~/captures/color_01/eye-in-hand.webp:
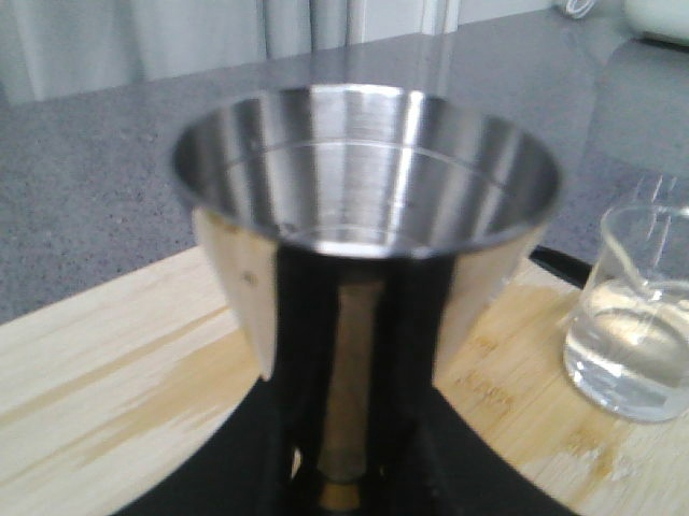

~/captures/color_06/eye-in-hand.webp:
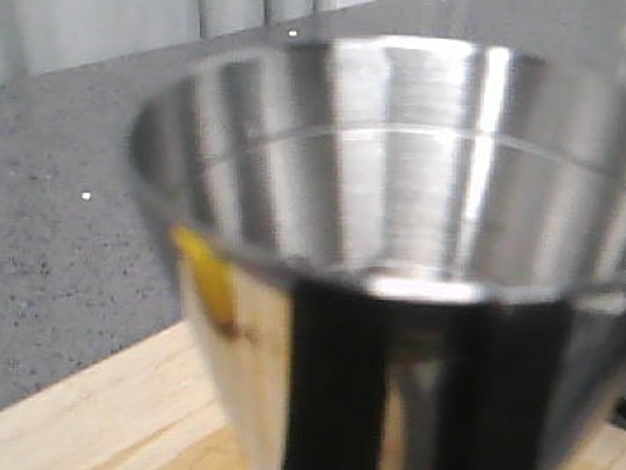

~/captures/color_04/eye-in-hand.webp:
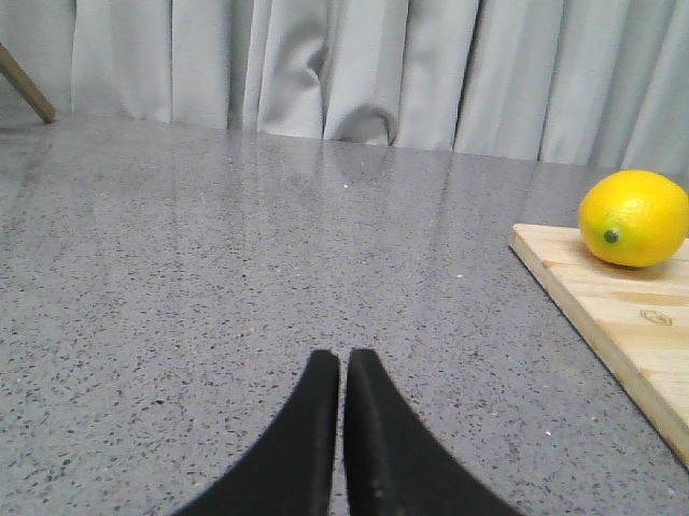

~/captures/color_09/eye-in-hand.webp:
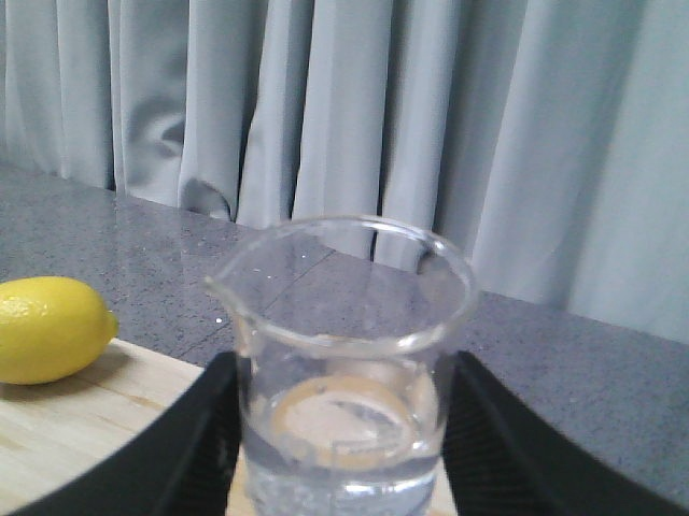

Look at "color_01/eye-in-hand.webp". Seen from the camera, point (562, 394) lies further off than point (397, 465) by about 11 centimetres.
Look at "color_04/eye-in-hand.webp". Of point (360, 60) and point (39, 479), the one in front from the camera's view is point (39, 479).
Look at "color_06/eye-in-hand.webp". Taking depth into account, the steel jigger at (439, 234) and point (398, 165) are 1 centimetre apart.
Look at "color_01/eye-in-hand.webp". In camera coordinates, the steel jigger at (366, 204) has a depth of 10 centimetres.
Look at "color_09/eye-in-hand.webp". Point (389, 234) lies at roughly 12 centimetres from the camera.
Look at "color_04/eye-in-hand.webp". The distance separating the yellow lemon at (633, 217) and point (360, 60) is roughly 43 centimetres.
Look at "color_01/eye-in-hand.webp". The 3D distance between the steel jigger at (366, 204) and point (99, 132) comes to 38 centimetres.
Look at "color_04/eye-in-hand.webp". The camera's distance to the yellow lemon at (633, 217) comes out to 33 centimetres.
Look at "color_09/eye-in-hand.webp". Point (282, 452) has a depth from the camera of 10 centimetres.
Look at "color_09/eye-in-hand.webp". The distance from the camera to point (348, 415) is 10 centimetres.
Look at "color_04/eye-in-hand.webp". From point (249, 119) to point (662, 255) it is 52 centimetres.
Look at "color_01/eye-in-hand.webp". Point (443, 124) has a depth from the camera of 10 centimetres.
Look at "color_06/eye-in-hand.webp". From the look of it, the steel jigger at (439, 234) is 10 centimetres from the camera.
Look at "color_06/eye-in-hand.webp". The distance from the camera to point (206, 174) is 9 centimetres.
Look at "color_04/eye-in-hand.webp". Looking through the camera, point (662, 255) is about 34 centimetres away.
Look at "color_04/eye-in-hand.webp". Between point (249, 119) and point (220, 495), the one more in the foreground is point (220, 495).
